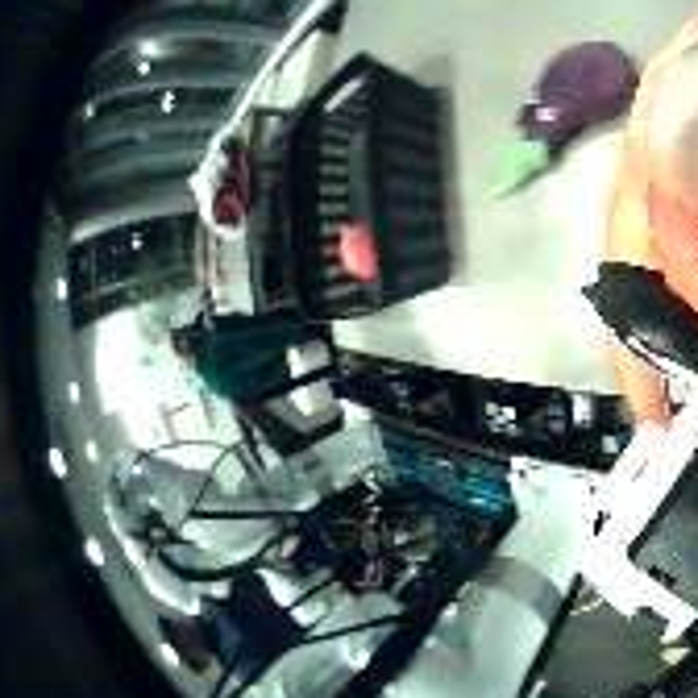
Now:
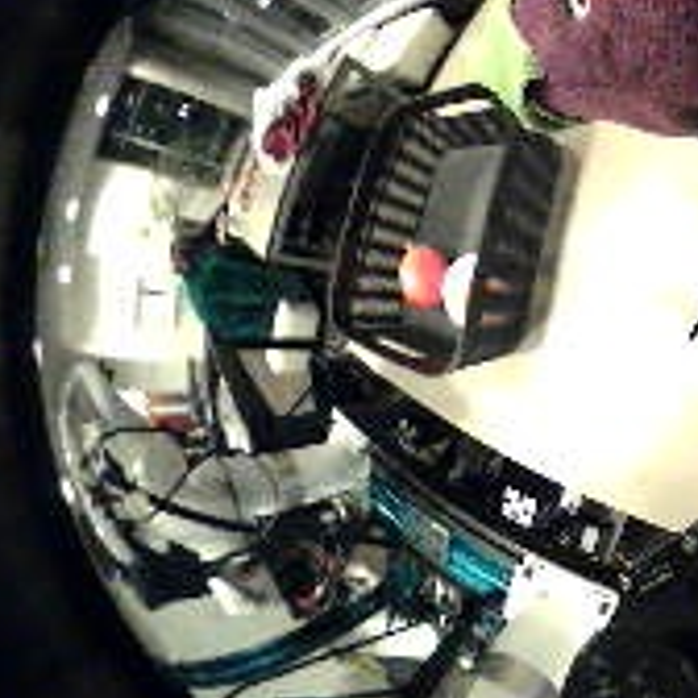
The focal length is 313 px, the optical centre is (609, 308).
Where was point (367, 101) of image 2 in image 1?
[296, 138]
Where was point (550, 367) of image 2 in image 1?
[483, 278]
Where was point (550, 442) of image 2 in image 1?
[506, 346]
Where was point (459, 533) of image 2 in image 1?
[461, 462]
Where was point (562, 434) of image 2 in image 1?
[512, 334]
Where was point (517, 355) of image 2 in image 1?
[455, 279]
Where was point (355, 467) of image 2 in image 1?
[371, 441]
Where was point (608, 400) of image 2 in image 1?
[537, 287]
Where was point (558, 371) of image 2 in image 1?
[490, 278]
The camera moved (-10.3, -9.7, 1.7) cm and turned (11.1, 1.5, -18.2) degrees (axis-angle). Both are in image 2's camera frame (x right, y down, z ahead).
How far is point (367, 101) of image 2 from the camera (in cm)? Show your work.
Match in image 1: (296, 138)
Lens distortion: too large to triangulate
Depth by eye ~ 174.1 cm
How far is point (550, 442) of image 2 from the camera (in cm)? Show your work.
Match in image 1: (506, 346)
Lens distortion: too large to triangulate
Depth by eye ~ 40.6 cm
